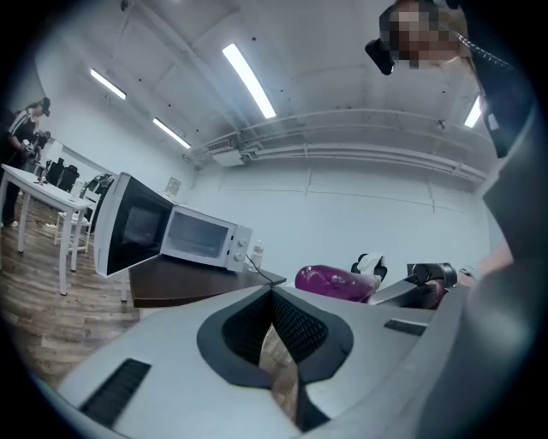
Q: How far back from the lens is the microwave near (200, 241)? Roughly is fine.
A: 2 ft
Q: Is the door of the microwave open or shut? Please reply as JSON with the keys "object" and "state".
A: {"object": "microwave door", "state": "open"}
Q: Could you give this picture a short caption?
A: A gripper's view of a bright workroom
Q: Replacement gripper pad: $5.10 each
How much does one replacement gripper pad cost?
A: One replacement gripper pad costs $5.10.
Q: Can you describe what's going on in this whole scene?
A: A wide fisheye view looks out over a grey and black gripper in a white-walled room with long ceiling lights and a wood-look floor. A white microwave sits on a dark surface, with a shiny purple object to its right. One person with a blurred face leans in at the upper right, and someone in a cap stands by a white table on the left.
